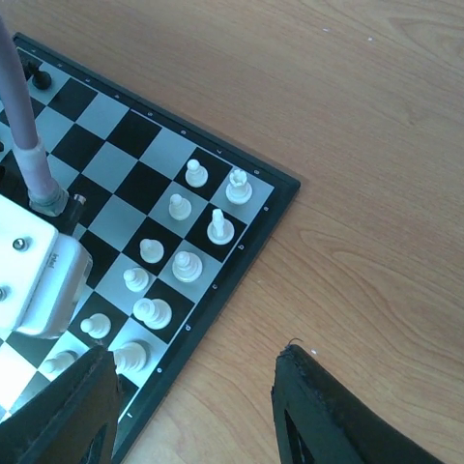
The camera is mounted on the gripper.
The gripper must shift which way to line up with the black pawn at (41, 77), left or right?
left

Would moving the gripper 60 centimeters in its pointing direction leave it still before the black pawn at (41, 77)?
No.

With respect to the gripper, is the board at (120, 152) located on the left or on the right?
left

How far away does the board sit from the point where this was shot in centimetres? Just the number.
28.6

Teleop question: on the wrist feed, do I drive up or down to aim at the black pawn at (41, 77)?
up

